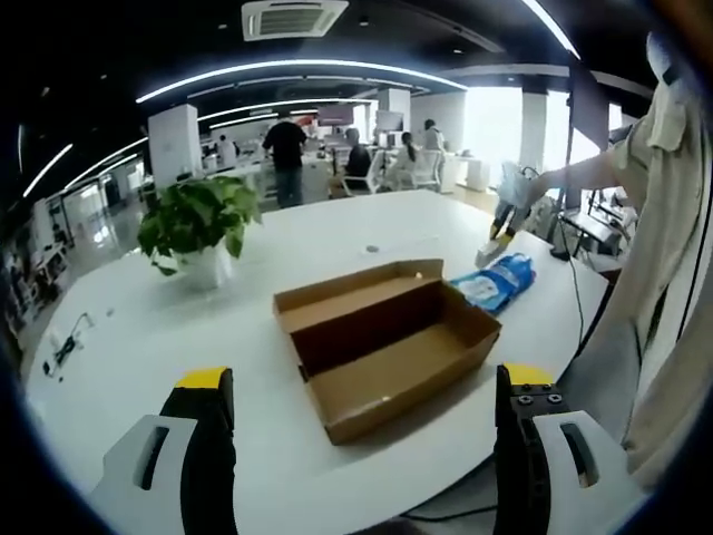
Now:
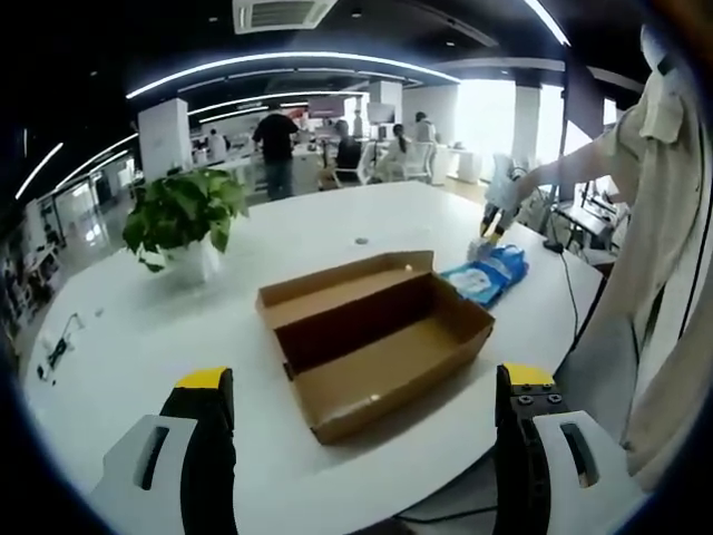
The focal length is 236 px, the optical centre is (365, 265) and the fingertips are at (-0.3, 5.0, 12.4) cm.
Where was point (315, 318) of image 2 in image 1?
[329, 323]
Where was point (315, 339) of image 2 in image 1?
[329, 343]
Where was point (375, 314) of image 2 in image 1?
[387, 320]
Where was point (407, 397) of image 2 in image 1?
[417, 398]
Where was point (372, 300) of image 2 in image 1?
[384, 306]
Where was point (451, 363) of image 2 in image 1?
[459, 367]
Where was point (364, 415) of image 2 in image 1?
[376, 415]
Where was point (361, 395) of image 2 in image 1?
[373, 397]
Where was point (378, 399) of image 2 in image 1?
[389, 400]
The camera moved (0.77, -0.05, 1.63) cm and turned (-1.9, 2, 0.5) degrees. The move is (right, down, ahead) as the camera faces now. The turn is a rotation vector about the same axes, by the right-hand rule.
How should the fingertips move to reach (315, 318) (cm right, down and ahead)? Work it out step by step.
Match in image 1: (329, 323)
Lens distortion: small
Corrected for the turn = (329, 323) rotated by (1.9, -2, -0.5) degrees = (321, 315)
Shift in x = 321 - 315 = 6 px, too small to triangulate
Estimated depth ≈ 32.7 cm
Right of the camera ≈ -7.1 cm
Down from the camera ≈ 7.6 cm
From the fingertips = (right, down, depth) - fingertips = (-7.1, 7.6, 32.7) - (-0.3, 5.0, 12.4) = (-6.8, 2.6, 20.3) cm
Would closing now pinch that exact spot? no
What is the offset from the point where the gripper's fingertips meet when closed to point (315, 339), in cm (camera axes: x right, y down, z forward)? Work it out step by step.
Match in image 1: (329, 343)
Lens distortion: small
Corrected for the turn = (329, 343) rotated by (1.9, -2, -0.5) degrees = (322, 335)
Shift in x = 322 - 315 = 7 px, too small to triangulate
Estimated depth ≈ 34.2 cm
Right of the camera ≈ -7.6 cm
Down from the camera ≈ 11.3 cm
From the fingertips = (right, down, depth) - fingertips = (-7.6, 11.3, 34.2) - (-0.3, 5.0, 12.4) = (-7.3, 6.3, 21.8) cm
Would closing now pinch that exact spot? no
